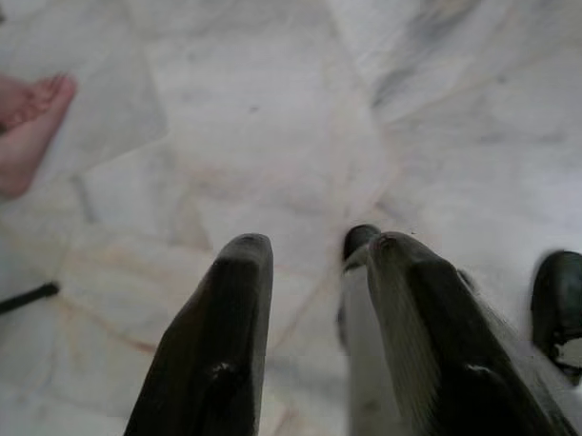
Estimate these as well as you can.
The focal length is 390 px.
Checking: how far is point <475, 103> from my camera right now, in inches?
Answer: 23
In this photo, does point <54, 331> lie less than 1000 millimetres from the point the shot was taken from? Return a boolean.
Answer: true
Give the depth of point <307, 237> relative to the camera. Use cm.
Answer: 62
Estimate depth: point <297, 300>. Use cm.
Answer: 62
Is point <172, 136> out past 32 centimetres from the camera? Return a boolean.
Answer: true
